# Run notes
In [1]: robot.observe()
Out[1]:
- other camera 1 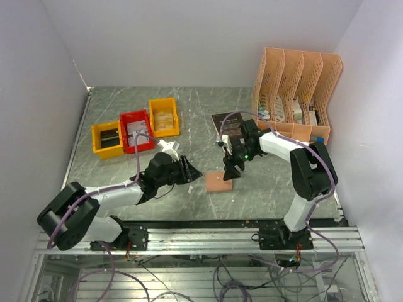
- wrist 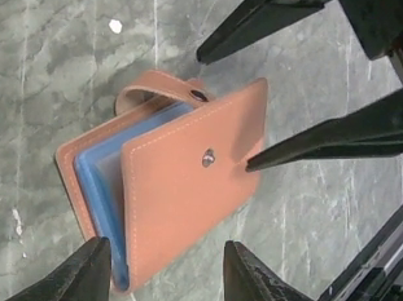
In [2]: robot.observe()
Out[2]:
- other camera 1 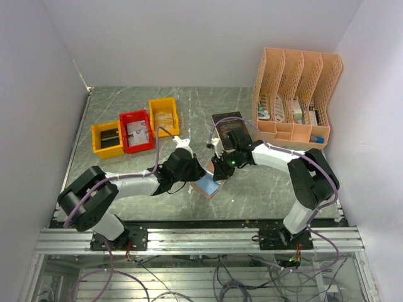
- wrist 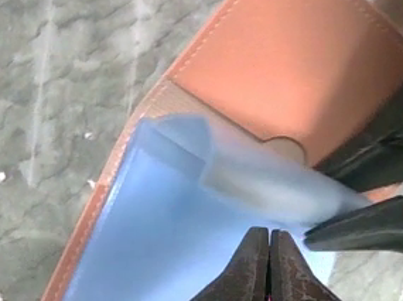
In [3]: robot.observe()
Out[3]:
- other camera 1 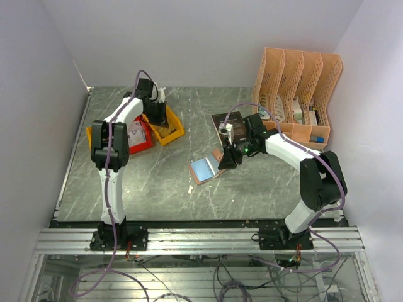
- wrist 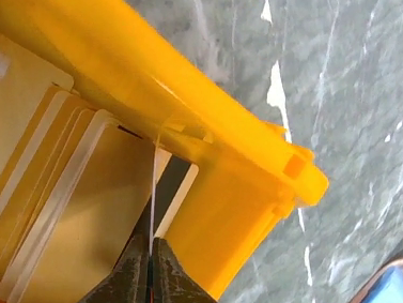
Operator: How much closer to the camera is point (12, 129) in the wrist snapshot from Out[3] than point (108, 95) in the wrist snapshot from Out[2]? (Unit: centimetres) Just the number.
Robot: 4.1
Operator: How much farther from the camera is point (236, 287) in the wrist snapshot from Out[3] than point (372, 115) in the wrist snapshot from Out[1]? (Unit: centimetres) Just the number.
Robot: 3.2
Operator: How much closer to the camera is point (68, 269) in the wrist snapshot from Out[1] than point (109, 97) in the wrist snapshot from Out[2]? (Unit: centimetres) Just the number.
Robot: 7.2
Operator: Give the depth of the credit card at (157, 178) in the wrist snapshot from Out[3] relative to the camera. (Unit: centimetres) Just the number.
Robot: 17.1
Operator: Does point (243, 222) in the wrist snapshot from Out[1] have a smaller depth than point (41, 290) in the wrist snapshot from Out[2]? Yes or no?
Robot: No.
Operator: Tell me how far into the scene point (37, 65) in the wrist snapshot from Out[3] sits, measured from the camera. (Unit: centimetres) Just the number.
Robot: 14.4
